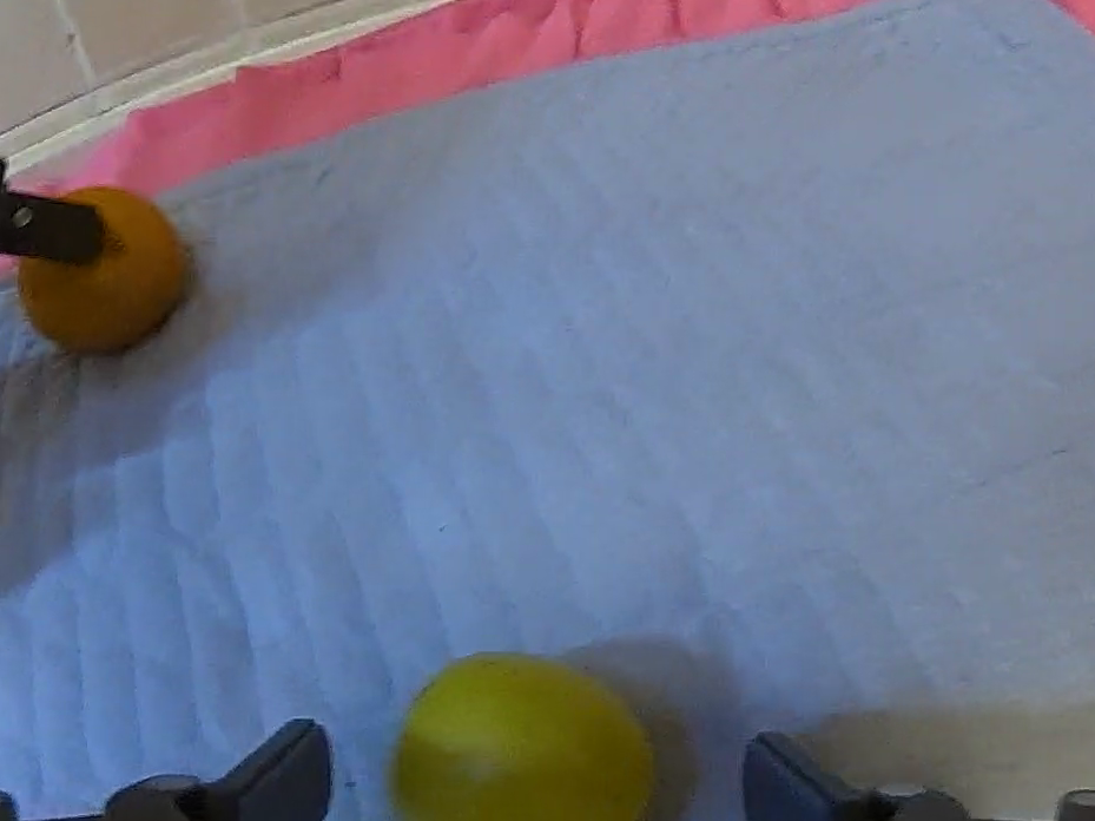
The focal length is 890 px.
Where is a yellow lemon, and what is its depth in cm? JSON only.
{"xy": [521, 770], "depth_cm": 14.8}
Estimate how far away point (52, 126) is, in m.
0.334
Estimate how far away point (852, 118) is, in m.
0.294
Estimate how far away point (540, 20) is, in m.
0.335
